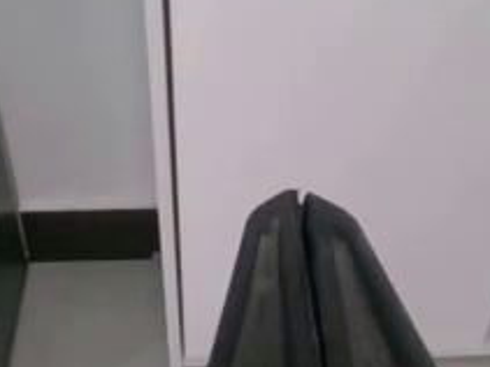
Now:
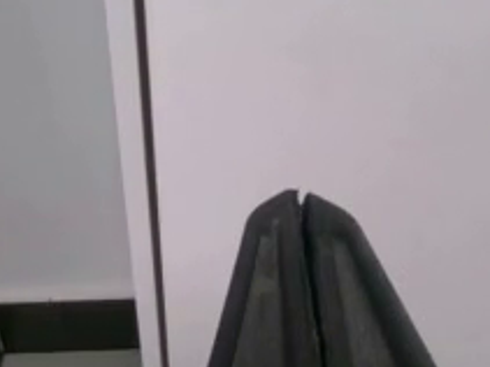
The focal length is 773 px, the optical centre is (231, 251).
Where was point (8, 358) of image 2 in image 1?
[33, 266]
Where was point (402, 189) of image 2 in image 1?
[359, 31]
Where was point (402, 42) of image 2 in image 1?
out of view
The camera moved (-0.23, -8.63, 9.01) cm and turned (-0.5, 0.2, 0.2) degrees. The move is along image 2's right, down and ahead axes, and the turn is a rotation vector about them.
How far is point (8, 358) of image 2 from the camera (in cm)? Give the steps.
Same point in image 1: (33, 266)
Lens distortion: small
Corrected for the turn = (33, 266) rotated by (0.5, -0.2, -0.2) degrees = (30, 260)
Parallax in y = 260 − 358 = -98 px
Pixels from centre = 260 − 251 = 9 px
Depth = (focal length × move down − pixels from centre × move ahead) / parallax = (773 × (-8.63) − 9 × 9.01) / (-98) = (-6670.99 − 81.09) / (-98) = -6752.08 / (-98) = 68.9 cm
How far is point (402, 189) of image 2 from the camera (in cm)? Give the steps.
Same point in image 1: (359, 31)
Lens distortion: small
Corrected for the turn = (359, 31) rotated by (0.5, -0.2, -0.2) degrees = (356, 23)
Parallax in y = 23 − 189 = -166 px
Pixels from centre = 23 − 251 = -228 px
Depth = (focal length × move down − pixels from centre × move ahead) / parallax = (773 × (-8.63) − (-228) × 9.01) / (-166) = (-6670.99 − (-2054.28)) / (-166) = -4616.71 / (-166) = 27.8 cm
